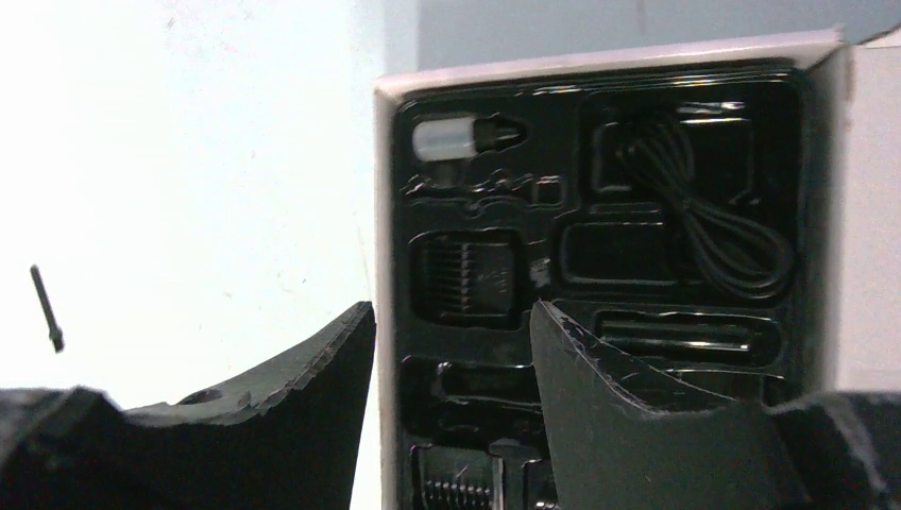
Can you tell how far the box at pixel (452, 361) is from the camera, in centimeters? No need to be exact. Don't use digits.
Twenty-four centimetres.
